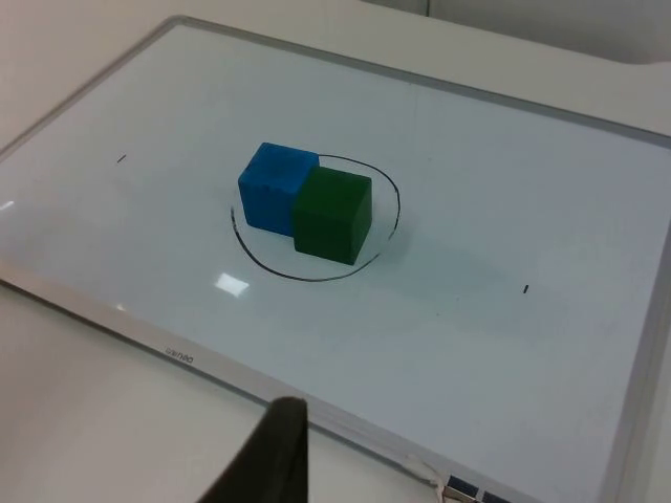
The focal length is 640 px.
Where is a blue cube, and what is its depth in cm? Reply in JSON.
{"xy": [271, 180], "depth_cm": 48.8}
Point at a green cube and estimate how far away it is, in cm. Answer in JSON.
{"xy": [331, 215], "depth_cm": 46.4}
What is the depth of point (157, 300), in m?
0.49
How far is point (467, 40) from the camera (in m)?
0.71
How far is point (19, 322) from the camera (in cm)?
48.2
